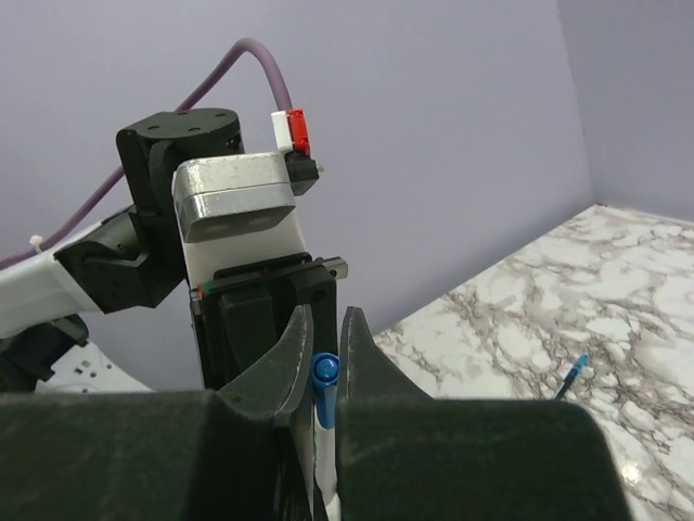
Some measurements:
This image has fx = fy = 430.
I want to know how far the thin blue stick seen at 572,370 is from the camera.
The thin blue stick seen at 572,370 sits about 0.529 metres away.
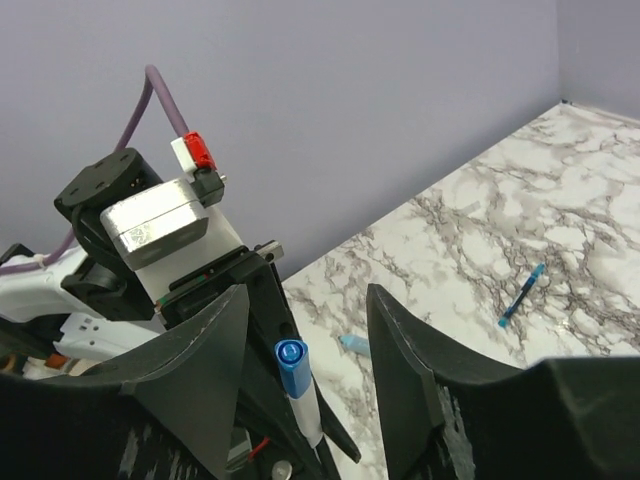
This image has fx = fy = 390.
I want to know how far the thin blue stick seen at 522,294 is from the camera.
The thin blue stick seen at 522,294 sits about 0.545 metres away.
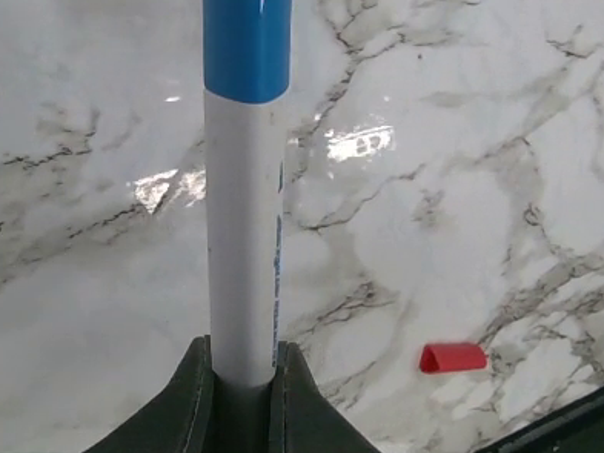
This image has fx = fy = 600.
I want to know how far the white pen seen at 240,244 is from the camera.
The white pen seen at 240,244 sits about 0.097 metres away.
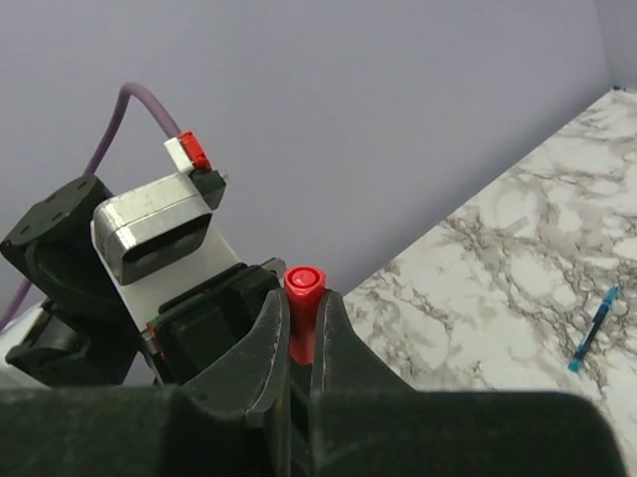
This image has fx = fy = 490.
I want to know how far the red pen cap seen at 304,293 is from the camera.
The red pen cap seen at 304,293 sits about 0.128 metres away.
